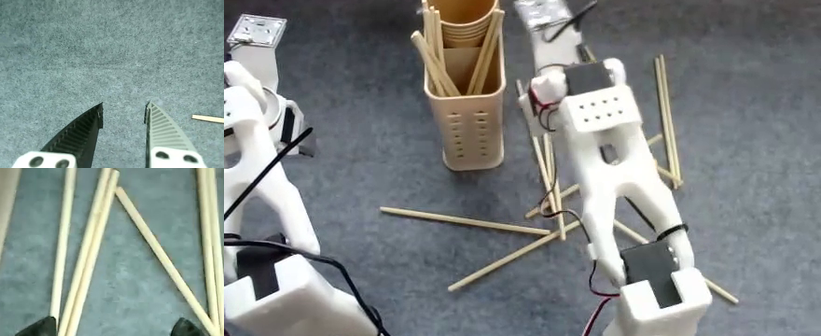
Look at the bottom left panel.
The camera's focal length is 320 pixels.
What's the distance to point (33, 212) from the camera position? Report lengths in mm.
202 mm.
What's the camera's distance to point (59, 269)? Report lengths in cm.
20.4 cm.
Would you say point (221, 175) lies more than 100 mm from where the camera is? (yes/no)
Yes.
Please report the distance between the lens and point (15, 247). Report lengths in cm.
20.1 cm.
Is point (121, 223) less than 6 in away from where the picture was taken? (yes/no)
No.
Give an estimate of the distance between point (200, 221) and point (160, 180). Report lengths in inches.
1.5 in.
